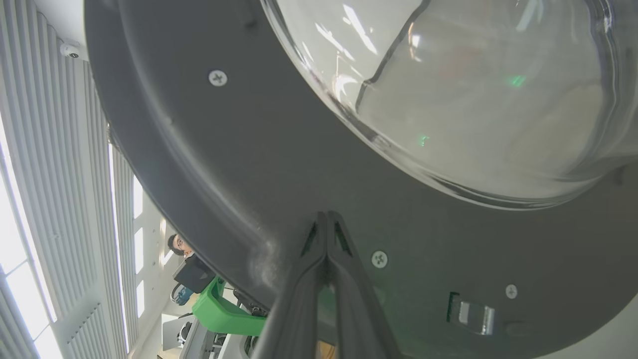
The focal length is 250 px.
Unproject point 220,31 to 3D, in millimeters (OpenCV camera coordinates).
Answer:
(-41, -70, 102)

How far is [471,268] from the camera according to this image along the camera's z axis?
107mm

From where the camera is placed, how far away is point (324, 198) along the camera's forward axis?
0.100 meters

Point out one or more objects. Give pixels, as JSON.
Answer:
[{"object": "person", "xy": [177, 245]}]

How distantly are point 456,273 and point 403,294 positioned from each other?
0.026 metres

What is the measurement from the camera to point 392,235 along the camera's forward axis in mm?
103

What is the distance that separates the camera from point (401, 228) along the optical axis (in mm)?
103

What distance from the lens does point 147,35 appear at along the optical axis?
9.7cm

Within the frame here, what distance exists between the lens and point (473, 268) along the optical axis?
4.22 inches

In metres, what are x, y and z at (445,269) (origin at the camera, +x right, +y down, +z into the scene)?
(0.056, 0.031, 0.105)

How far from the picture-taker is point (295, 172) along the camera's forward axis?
0.102m

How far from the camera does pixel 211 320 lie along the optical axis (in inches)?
8.40
